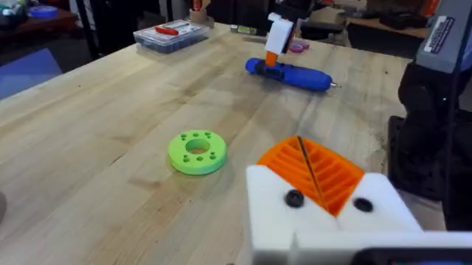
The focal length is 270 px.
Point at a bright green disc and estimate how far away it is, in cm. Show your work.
Pixel: (197, 147)
Edge pixels: (168, 152), (226, 152)
Apparent size = 226 - 168 = 58 px
True size ≈ 8.7 cm
Depth = focal length · true size / apparent size = 270 · 8.7 / 58 = 40.5 cm
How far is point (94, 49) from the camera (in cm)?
272.1
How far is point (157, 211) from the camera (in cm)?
34.1
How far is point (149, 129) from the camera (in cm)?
47.8
